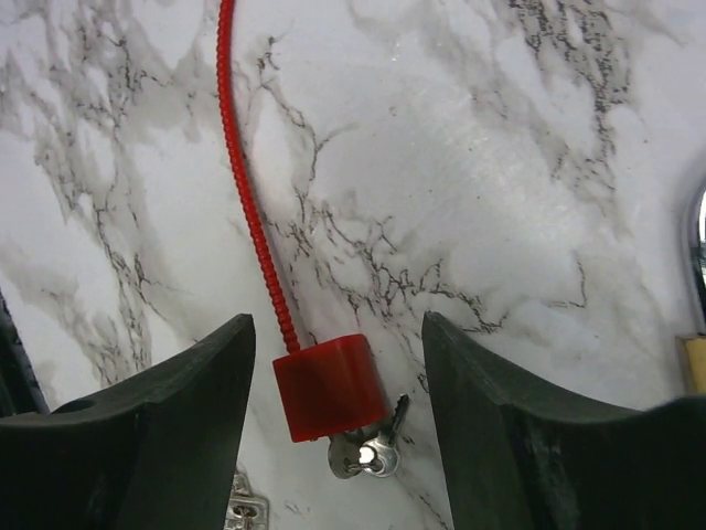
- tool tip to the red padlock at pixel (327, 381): 20 mm
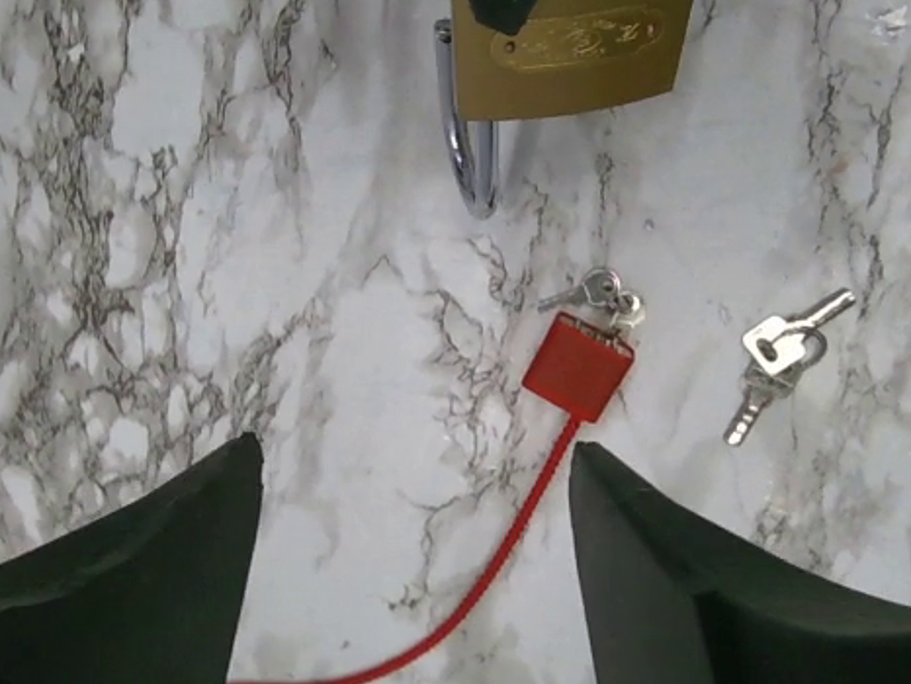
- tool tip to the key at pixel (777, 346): 193 mm
